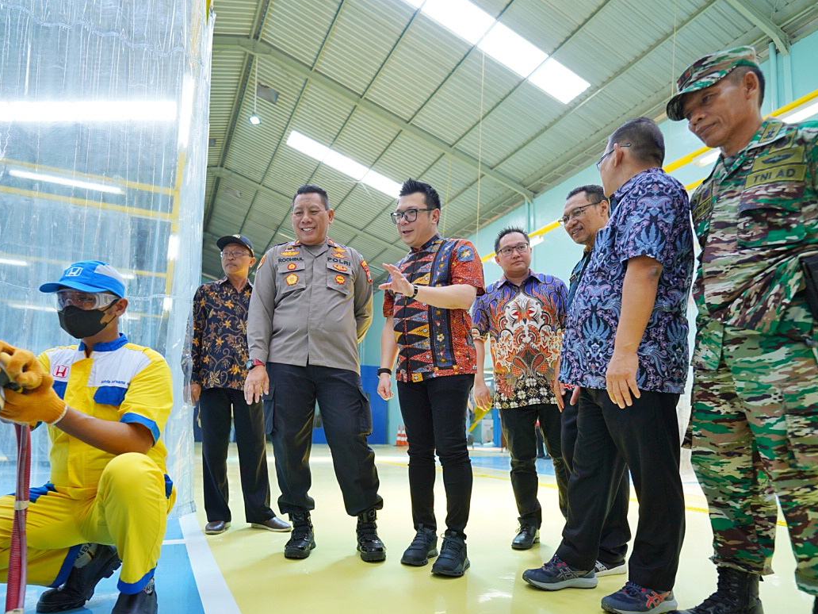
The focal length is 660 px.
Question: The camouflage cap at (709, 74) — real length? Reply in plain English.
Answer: The maximum extent of the camouflage cap at (709, 74) is roughly 0.3 m.

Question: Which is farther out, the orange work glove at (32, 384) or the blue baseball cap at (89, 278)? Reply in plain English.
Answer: Measured from the camera, the farther of the orange work glove at (32, 384) and the blue baseball cap at (89, 278) is the blue baseball cap.

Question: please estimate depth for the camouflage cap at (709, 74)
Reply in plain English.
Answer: From the viewpoint of this photo, the camouflage cap at (709, 74) is 1.7 m away.

